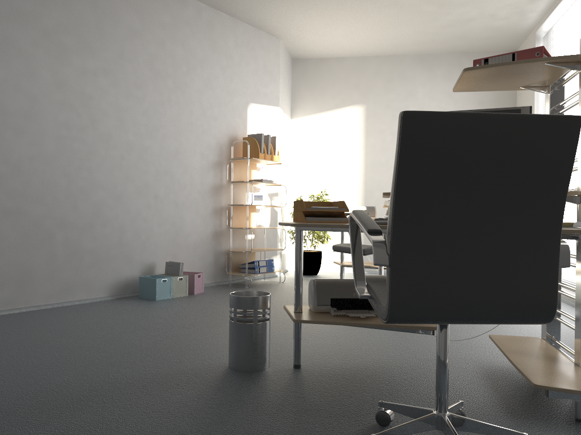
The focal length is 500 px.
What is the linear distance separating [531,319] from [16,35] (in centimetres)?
399

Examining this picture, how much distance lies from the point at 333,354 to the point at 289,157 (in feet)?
15.0

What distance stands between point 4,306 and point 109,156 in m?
1.49

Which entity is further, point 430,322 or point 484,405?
point 484,405

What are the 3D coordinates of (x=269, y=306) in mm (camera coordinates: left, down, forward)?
(104, 444, 2518)

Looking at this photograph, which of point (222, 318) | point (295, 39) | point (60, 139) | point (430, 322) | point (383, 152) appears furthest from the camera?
point (383, 152)

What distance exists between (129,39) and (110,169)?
1.21 metres

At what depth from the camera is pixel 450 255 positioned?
4.62 feet

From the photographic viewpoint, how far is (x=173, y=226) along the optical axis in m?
5.02

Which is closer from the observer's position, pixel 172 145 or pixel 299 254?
pixel 299 254

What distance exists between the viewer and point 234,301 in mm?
2472

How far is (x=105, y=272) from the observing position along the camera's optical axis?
442 centimetres

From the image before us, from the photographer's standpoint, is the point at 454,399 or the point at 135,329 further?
the point at 135,329

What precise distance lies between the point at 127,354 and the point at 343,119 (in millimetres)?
5029

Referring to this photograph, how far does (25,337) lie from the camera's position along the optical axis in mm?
3047

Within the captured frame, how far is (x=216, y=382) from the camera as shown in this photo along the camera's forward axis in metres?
2.29

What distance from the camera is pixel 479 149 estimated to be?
1343mm

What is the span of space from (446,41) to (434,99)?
30.7 inches

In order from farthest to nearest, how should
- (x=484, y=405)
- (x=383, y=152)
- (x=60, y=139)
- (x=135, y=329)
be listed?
(x=383, y=152), (x=60, y=139), (x=135, y=329), (x=484, y=405)

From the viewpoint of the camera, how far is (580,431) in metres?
1.81

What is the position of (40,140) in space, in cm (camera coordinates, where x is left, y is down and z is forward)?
(196, -61, 395)

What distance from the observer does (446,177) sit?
1363 millimetres

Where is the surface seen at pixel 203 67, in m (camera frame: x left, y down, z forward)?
(0.91, -1.59, 5.31)
